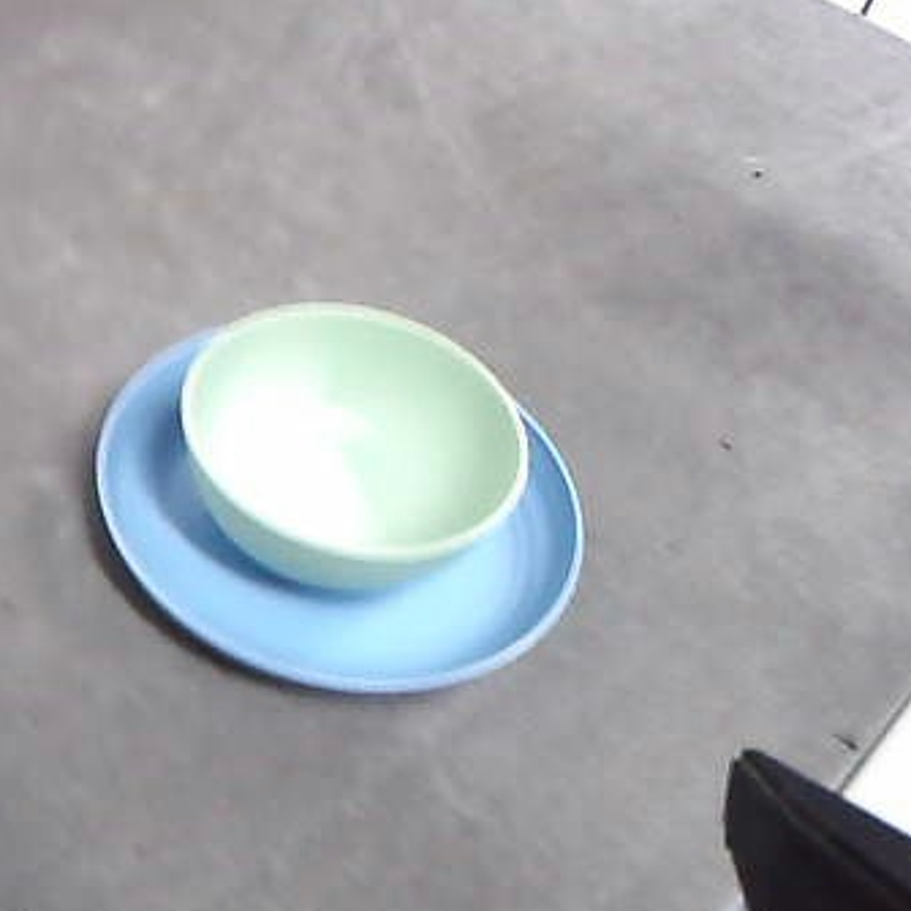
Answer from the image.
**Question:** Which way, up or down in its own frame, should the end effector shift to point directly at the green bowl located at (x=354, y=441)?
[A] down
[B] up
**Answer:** A

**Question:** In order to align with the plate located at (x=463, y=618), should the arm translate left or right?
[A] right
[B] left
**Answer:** A

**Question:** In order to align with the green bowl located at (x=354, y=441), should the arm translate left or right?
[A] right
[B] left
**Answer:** A

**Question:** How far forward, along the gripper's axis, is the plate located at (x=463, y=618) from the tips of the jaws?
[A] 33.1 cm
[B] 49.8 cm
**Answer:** A

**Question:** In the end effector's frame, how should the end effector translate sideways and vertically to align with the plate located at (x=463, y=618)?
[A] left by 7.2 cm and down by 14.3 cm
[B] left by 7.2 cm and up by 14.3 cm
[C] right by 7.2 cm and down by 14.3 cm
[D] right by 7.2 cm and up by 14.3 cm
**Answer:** C

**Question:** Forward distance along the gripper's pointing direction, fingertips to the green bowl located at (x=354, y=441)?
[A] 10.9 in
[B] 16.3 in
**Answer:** B

